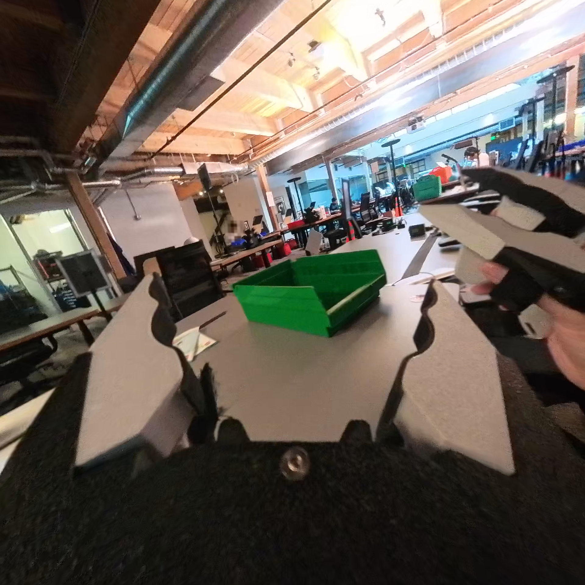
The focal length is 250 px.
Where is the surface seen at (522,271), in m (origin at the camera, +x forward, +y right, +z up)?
(0.158, 0.149, 0.013)

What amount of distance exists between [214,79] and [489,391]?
3626 millimetres

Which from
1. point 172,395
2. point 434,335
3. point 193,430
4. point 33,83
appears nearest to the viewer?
point 172,395

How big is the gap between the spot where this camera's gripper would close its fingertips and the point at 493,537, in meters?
0.129

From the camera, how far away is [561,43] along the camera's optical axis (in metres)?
3.800

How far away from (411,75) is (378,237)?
4863mm

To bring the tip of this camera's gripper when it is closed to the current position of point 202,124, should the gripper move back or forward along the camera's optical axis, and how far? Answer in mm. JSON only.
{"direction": "forward", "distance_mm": 4573}

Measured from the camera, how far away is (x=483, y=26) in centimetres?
384.0

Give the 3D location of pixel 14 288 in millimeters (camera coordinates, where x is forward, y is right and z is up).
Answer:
(4451, -5042, 69)

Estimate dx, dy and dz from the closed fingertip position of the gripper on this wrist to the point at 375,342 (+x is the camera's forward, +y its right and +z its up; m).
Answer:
(0.228, 0.129, -0.093)

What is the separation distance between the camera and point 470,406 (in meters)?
0.064

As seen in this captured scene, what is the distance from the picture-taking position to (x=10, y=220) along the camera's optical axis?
4.394 metres

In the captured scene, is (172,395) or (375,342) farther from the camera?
(375,342)

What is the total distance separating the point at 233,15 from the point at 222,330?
2.725 metres

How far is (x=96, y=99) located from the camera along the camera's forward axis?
9.544 feet

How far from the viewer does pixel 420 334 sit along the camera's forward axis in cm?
9.7

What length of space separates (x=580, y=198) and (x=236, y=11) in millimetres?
2884

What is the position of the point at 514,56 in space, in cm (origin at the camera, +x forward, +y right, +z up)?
(408.6, 370.0, 393.3)

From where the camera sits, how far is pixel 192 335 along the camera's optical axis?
2.026 feet

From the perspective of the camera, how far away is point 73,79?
2.781m

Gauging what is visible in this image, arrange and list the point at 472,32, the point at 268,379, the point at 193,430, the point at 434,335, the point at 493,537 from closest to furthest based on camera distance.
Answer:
the point at 493,537, the point at 434,335, the point at 193,430, the point at 268,379, the point at 472,32

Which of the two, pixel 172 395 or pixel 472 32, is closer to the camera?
pixel 172 395

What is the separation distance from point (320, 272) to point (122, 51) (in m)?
3.343

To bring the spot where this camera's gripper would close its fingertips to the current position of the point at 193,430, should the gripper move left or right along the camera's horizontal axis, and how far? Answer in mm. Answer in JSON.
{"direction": "left", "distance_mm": 120}

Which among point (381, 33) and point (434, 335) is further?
point (381, 33)

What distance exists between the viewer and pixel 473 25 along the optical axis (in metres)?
3.937
